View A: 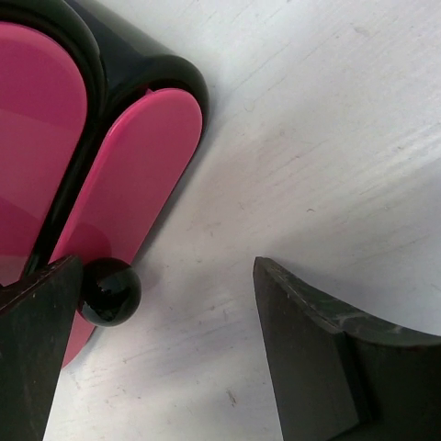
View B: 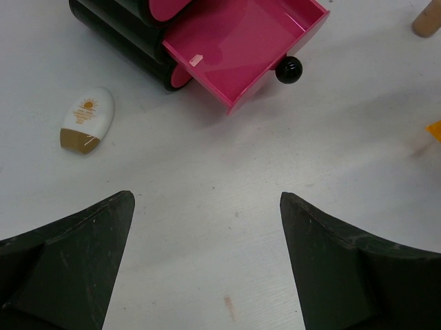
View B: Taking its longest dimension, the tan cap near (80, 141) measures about 4.8 cm.
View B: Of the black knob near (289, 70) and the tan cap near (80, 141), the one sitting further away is the tan cap.
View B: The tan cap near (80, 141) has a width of 2.6 cm.
